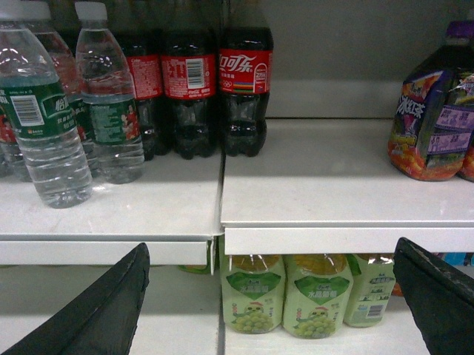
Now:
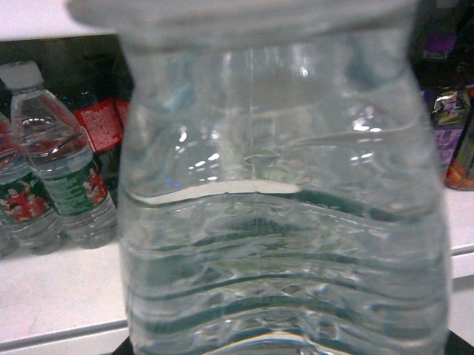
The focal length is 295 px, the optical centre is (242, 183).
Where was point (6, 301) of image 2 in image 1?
[37, 208]
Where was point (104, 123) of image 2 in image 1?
[148, 74]
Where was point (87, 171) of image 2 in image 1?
[127, 107]
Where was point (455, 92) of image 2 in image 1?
[473, 74]
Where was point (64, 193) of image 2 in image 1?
[104, 120]
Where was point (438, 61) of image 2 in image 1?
[460, 46]
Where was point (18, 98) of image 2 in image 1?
[86, 30]
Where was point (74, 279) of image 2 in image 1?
[96, 202]
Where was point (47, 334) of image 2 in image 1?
[65, 235]
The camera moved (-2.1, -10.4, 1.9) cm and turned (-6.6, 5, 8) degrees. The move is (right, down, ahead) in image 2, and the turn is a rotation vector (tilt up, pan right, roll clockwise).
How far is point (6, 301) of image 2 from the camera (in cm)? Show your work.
In image 1: (37, 208)
Lens distortion: small
With the camera's turn undone = (37, 208) rotated by (6.6, -5, -8) degrees = (2, 206)
Shift in y = 206 - 301 = -95 px
Pixels from centre = 206 - 183 = 23 px
Depth = (focal length * move down - pixels from centre * move ahead) / shift = (295 * (-10.4) - 23 * 1.9) / (-95) = (-3068 - 43.7) / (-95) = -3111.7 / (-95) = 32.8 cm
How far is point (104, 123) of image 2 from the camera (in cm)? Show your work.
In image 1: (148, 74)
Lens distortion: small
With the camera's turn undone = (148, 74) rotated by (6.6, -5, -8) degrees = (95, 46)
Shift in y = 46 - 123 = -77 px
Pixels from centre = 46 - 183 = -137 px
Depth = (focal length * move down - pixels from centre * move ahead) / shift = (295 * (-10.4) - (-137) * 1.9) / (-77) = (-3068 - (-260.3)) / (-77) = -2807.7 / (-77) = 36.5 cm
